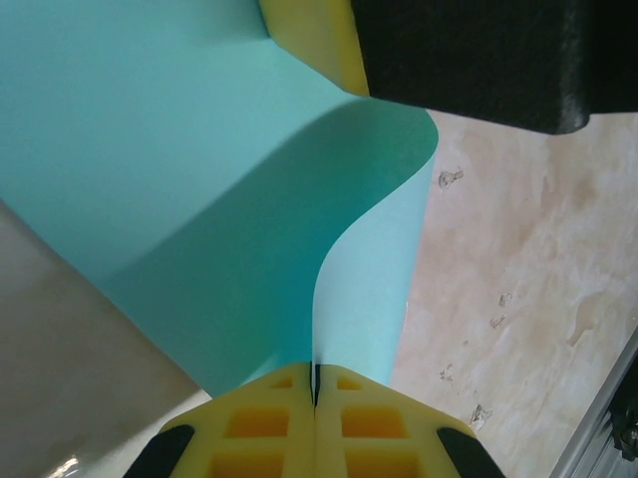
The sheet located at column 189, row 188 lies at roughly 9 cm from the camera.
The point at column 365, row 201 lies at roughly 12 cm from the camera.
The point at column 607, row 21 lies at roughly 5 cm from the camera.
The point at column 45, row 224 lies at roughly 8 cm from the camera.
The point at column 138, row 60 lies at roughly 8 cm from the camera.
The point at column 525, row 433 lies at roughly 21 cm from the camera.
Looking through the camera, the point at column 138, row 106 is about 8 cm away.
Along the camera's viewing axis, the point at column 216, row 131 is 9 cm out.
